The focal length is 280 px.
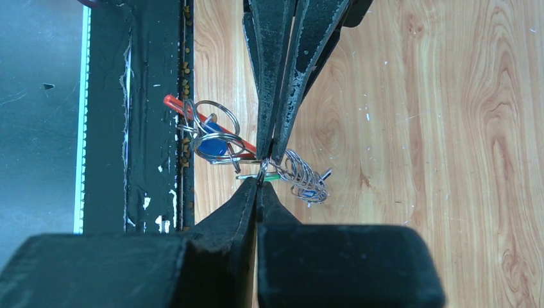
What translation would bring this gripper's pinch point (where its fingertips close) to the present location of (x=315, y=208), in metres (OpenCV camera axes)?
(0.060, 0.048, 0.174)

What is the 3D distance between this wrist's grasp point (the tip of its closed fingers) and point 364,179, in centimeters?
21.0

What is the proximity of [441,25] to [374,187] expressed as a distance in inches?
8.38

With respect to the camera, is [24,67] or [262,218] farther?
[24,67]

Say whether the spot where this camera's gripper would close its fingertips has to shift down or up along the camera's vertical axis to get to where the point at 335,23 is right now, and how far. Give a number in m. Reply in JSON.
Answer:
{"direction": "up", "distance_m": 0.062}

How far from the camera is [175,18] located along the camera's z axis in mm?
352

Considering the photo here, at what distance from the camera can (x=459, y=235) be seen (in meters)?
0.31

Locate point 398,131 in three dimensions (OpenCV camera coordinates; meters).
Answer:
(0.153, -0.024, 0.324)

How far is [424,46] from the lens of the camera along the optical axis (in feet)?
1.08

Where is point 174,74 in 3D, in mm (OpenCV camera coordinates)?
(-119, -99, 346)

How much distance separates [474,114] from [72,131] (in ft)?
1.61

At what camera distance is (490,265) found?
307mm

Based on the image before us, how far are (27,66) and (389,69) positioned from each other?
46.1 cm

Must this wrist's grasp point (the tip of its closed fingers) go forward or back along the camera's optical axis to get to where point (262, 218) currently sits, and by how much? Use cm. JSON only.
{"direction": "back", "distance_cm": 5.7}

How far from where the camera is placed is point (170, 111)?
0.34 metres

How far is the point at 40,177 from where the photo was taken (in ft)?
1.13

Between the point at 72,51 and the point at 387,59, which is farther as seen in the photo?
the point at 72,51

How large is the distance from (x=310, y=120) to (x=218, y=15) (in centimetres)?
17.8

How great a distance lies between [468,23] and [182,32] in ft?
1.16

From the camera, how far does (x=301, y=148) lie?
1.081ft

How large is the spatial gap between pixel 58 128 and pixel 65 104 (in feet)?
0.10

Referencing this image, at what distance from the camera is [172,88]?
0.34 meters

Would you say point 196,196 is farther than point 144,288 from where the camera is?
Yes

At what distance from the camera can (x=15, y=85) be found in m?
0.35

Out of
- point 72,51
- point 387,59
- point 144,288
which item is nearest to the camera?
point 144,288

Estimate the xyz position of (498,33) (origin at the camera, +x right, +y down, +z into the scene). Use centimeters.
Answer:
(27.4, -14.2, 32.6)

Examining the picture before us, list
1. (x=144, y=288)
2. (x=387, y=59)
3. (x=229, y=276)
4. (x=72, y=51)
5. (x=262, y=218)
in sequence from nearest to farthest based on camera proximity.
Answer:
(x=144, y=288), (x=229, y=276), (x=262, y=218), (x=387, y=59), (x=72, y=51)
